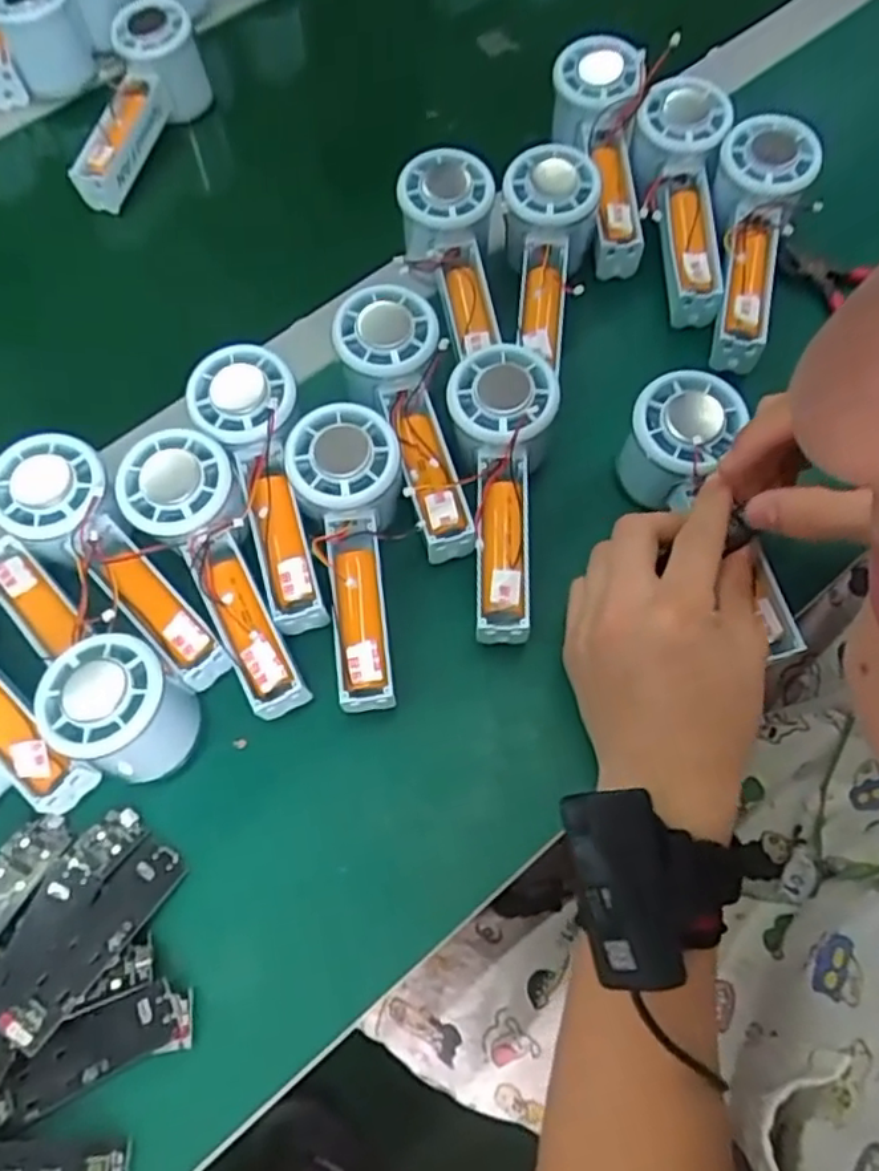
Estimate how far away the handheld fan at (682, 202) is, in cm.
49.0
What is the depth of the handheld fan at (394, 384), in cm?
43.3
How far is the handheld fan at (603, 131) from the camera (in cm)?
50.3
